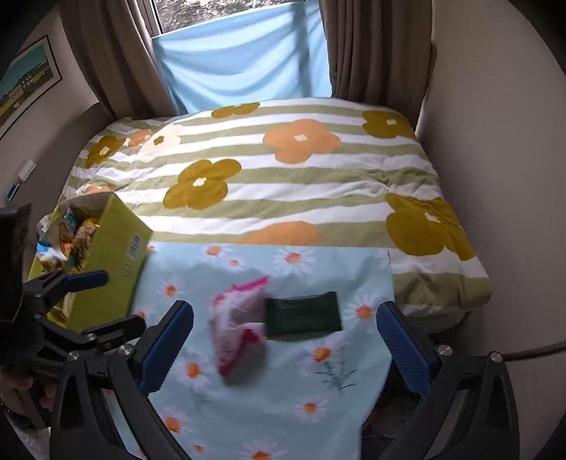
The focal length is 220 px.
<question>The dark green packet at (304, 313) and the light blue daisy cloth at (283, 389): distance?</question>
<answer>101 millimeters</answer>
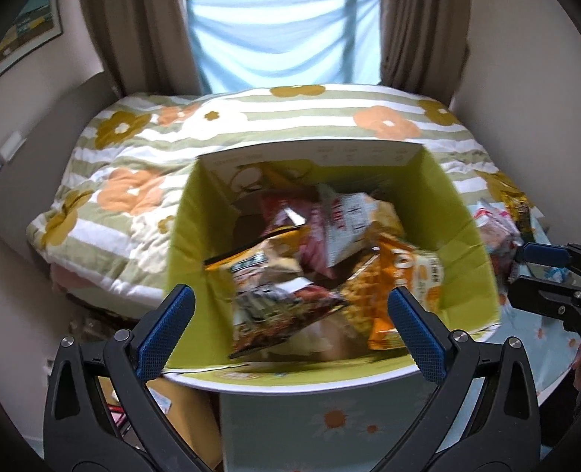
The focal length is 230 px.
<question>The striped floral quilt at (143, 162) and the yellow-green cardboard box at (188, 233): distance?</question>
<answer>688 millimeters</answer>
